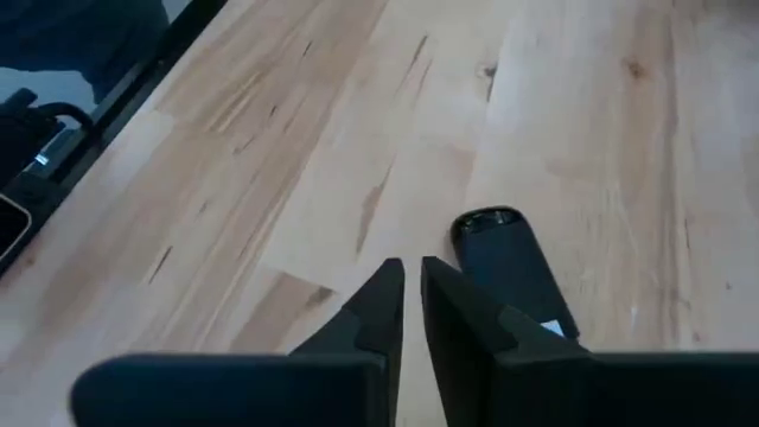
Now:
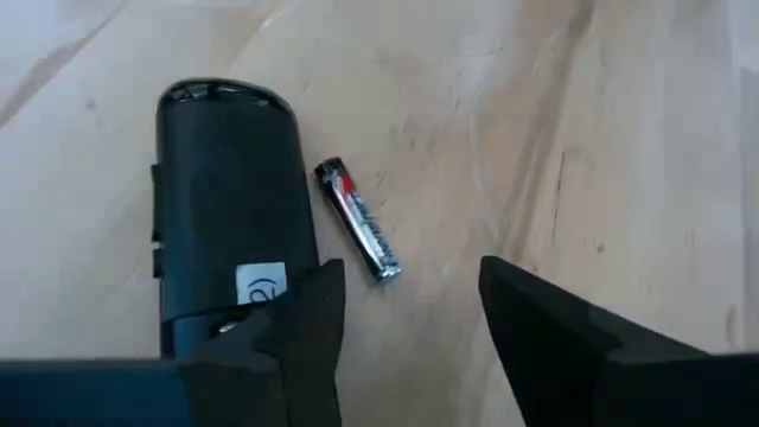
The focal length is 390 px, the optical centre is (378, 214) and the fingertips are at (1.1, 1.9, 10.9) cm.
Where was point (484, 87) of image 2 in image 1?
[620, 178]
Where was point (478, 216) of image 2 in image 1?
[642, 273]
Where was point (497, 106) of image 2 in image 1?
[633, 190]
